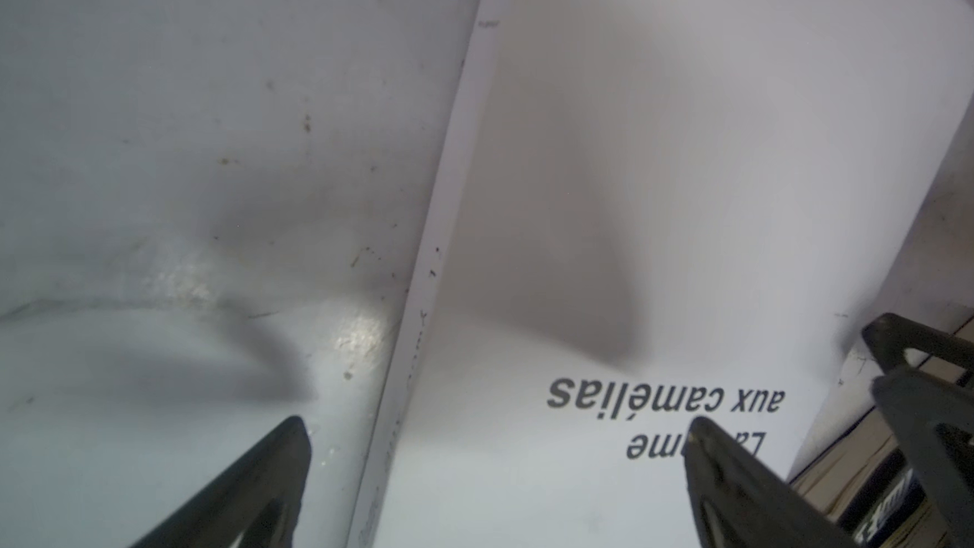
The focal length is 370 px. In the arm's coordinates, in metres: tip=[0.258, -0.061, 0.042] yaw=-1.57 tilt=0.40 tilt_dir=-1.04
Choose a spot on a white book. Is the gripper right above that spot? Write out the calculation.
White book: pixel (734, 57)
Going straight down, the gripper lands at: (489, 425)
Offset right in the image: about 0.064 m
Offset up in the image: about 0.088 m
Image right, in the arm's axes = (cos(yaw), sin(yaw)) = (cos(-1.57), sin(-1.57)) = (0.001, -1.000)
Image up, in the arm's axes = (-sin(yaw), cos(yaw)) = (1.000, 0.001)
Move = offset right * image right + offset up * image up = 0.064 * (0.001, -1.000) + 0.088 * (1.000, 0.001) = (0.088, -0.064) m
New position = tip + move = (0.258, -0.061) + (0.088, -0.064) = (0.346, -0.125) m
Length of the move = sqrt(0.088^2 + (-0.064)^2) = 0.109 m
Lined up (within 0.02 m)? 0.109 >= 0.02, so no
